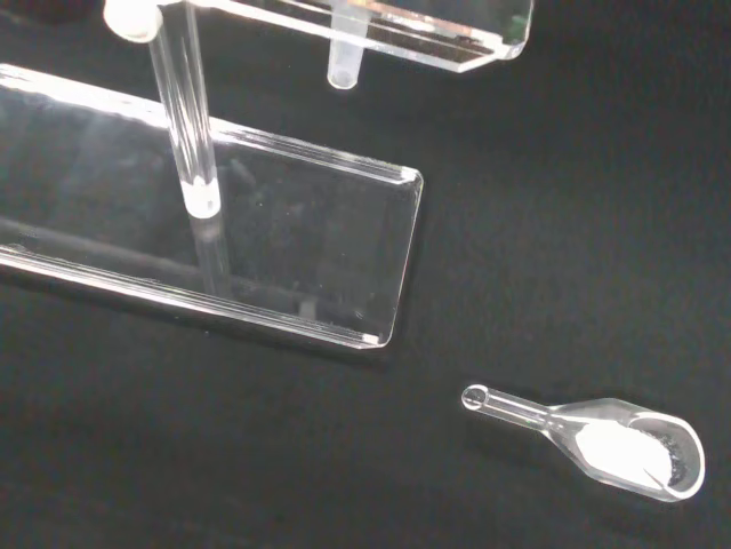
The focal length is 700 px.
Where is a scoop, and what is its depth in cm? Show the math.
Pixel: (635, 448)
Opposite edges: (463, 395), (704, 470)
Span in pixels = √((704 - 463)² + (470 - 395)²) = 252 px
Actual span ≈ 10.6 cm
Distance from the camera = focal length × actual span / span in pixels = 700 × 10.6 / 252 = 29.4 cm
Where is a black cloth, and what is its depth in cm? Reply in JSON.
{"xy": [569, 269], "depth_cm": 34.4}
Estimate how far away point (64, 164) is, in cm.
33.0
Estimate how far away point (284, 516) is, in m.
0.28
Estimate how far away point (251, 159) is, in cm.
34.4
